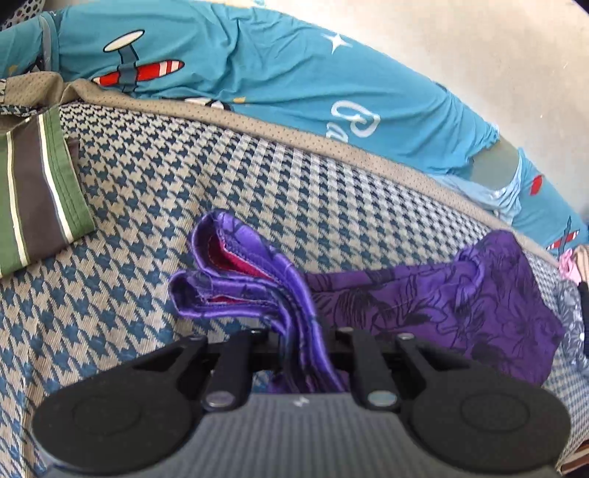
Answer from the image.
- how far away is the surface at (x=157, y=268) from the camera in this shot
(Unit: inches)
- About 7.6 inches
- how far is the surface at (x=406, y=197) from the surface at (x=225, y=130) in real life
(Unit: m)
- About 0.282 metres
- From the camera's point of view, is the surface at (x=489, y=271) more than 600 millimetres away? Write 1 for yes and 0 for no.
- 0
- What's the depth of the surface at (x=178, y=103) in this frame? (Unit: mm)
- About 314 millimetres
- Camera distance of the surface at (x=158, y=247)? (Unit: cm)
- About 20.4 centimetres
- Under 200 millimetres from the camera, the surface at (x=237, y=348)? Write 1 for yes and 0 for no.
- 1
